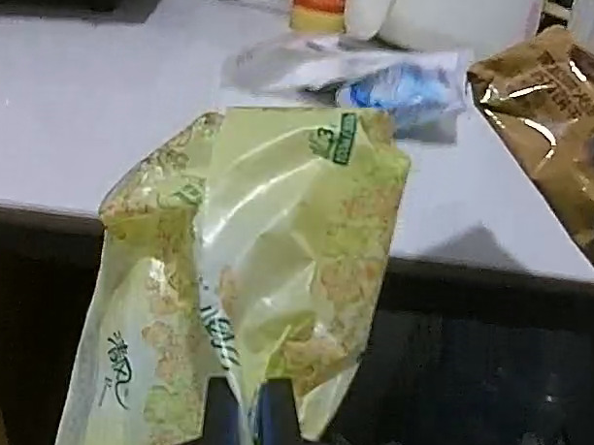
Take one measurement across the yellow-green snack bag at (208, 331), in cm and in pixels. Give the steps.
Actual size ~ 6.2 cm
Edges: (89, 308), (358, 361)
Size in pixels = sqrt((358 - 89)**2 + (361 - 308)**2) = 274 px
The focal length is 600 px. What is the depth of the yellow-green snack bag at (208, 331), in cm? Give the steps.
Depth = focal length * actual size / size in pixels = 600 * 6.2 / 274 = 13.6 cm
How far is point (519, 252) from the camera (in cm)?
27.7
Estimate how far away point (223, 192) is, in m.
0.128
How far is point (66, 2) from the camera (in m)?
0.510
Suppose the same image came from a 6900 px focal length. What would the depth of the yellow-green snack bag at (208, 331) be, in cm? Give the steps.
Depth = focal length * actual size / size in pixels = 6900 * 6.2 / 274 = 156.1 cm
